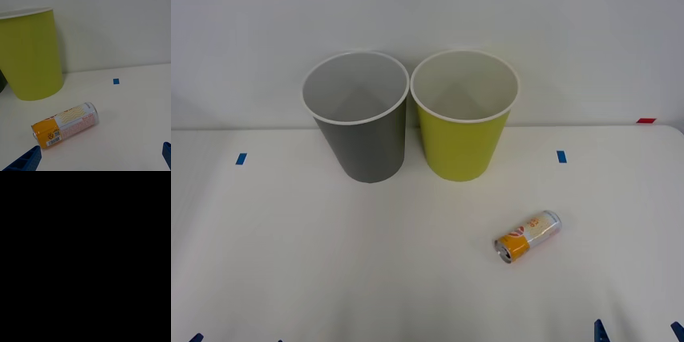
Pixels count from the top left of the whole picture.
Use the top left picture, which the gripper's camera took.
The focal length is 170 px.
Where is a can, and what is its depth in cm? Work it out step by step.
Position in the image: (65, 124)
Opposite edges: (35, 138), (95, 110)
Apparent size = sqrt((95 - 35)^2 + (138 - 110)^2) = 66 px
True size: about 13.1 cm
Distance from the camera = focal length * true size / apparent size = 170 * 13.1 / 66 = 33.7 cm
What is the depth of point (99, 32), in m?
0.566
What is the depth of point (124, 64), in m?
0.638
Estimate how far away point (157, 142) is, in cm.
33.1
